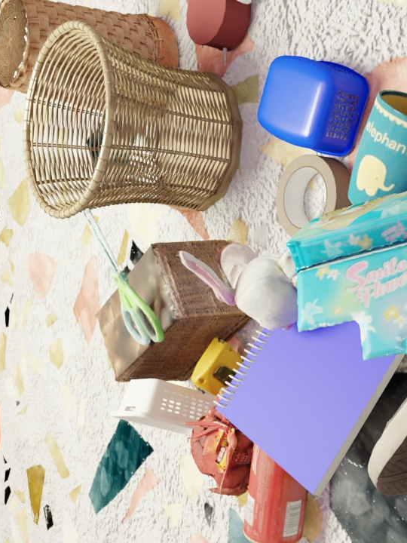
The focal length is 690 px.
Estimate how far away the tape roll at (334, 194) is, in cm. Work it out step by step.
Opposite edges: (297, 157), (297, 232)
Actual span ≈ 8.1 cm
Apparent span = 232 - 157 = 75 px
Distance = focal length * actual span / apparent span = 690 * 8.1 / 75 = 74.5 cm
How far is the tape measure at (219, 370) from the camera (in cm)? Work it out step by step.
Opposite edges: (230, 343), (199, 389)
Actual span ≈ 6.8 cm
Apparent span = sqrt((230 - 199)^2 + (389 - 343)^2) = 55 px
Distance = focal length * actual span / apparent span = 690 * 6.8 / 55 = 85.3 cm
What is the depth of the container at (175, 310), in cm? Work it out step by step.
Opposite edges: (97, 318), (250, 319)
Actual span ≈ 19.5 cm
Apparent span = sqrt((250 - 97)^2 + (319 - 318)^2) = 153 px
Distance = focal length * actual span / apparent span = 690 * 19.5 / 153 = 87.9 cm
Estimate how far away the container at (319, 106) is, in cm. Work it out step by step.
Opposite edges: (263, 88), (362, 117)
Actual span ≈ 11.1 cm
Apparent span = sqrt((362 - 263)^2 + (117 - 88)^2) = 103 px
Distance = focal length * actual span / apparent span = 690 * 11.1 / 103 = 74.4 cm
